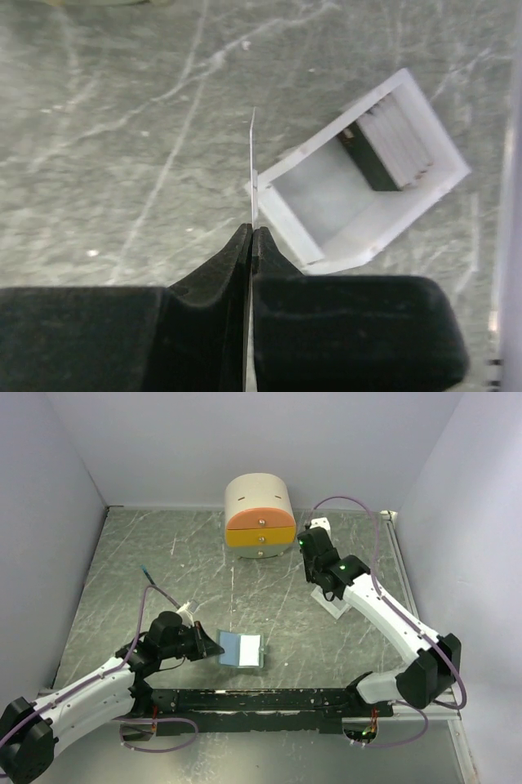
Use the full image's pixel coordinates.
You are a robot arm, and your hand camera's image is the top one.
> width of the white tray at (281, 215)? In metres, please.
0.121 metres, roughly.
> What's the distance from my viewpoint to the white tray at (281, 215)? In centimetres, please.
I'd say 31.5 centimetres.
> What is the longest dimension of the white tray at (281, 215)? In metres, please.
It measures roughly 0.187 metres.
